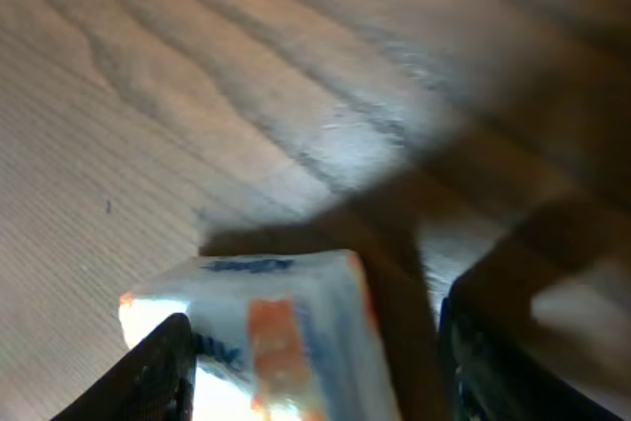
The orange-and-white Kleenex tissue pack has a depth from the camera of 0.089m.
